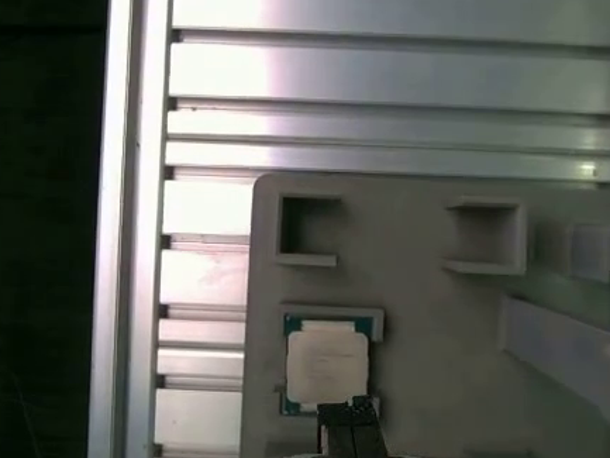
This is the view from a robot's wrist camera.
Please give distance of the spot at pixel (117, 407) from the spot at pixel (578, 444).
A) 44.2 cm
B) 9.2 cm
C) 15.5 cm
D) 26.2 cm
D) 26.2 cm
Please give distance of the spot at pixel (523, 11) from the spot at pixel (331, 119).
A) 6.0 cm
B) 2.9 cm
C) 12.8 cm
C) 12.8 cm
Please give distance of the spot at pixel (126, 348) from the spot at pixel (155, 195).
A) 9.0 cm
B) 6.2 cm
A) 9.0 cm
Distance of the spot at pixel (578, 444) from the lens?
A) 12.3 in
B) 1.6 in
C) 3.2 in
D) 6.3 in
A) 12.3 in
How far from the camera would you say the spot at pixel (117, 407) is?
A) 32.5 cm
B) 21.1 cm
A) 32.5 cm
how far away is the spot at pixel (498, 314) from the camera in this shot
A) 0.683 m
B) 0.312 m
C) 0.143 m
B) 0.312 m
